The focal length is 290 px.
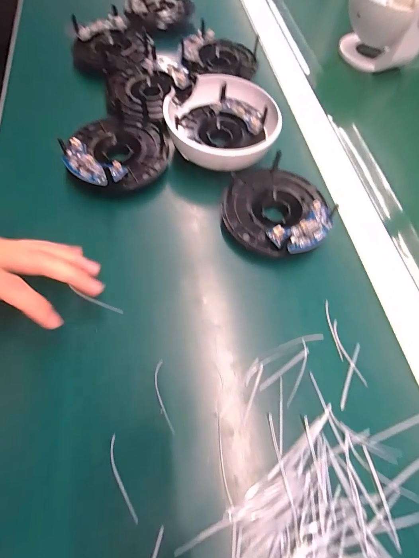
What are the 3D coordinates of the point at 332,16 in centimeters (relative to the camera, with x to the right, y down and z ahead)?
(47.0, -100.6, 111.1)

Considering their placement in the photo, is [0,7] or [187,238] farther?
[0,7]

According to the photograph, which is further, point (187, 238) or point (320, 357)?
point (187, 238)

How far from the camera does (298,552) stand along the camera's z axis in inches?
6.98

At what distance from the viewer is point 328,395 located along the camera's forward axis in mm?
219

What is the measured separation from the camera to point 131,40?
15.27 inches

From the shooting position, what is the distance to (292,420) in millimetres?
210

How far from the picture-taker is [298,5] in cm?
105.1

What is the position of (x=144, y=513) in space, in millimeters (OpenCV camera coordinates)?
(-42, 152, 188)

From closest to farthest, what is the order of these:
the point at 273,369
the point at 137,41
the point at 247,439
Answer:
the point at 247,439 < the point at 273,369 < the point at 137,41

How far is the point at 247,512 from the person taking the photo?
0.185 metres

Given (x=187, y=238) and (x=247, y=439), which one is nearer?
(x=247, y=439)

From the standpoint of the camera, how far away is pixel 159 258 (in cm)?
26.3

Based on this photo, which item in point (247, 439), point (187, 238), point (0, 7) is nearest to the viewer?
point (247, 439)

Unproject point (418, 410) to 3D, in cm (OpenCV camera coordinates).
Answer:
(15.8, 9.9, 21.9)

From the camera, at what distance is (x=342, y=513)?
18.7 cm

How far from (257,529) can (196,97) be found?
0.392 meters

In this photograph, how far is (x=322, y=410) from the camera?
0.213 metres

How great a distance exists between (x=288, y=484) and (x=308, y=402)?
0.178ft

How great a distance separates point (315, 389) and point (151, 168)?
24.8 centimetres

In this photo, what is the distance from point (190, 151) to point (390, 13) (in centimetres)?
33.9

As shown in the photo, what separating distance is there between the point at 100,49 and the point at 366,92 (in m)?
0.419

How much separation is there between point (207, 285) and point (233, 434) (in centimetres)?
11.7
